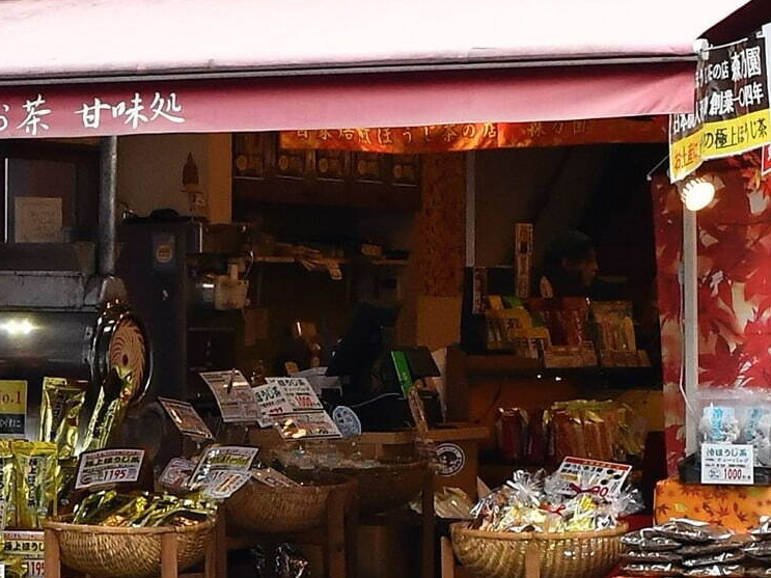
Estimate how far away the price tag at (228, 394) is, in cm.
1058.6
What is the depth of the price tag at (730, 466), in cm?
819.5
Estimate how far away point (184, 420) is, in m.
10.094
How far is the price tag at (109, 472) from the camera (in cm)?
928.1
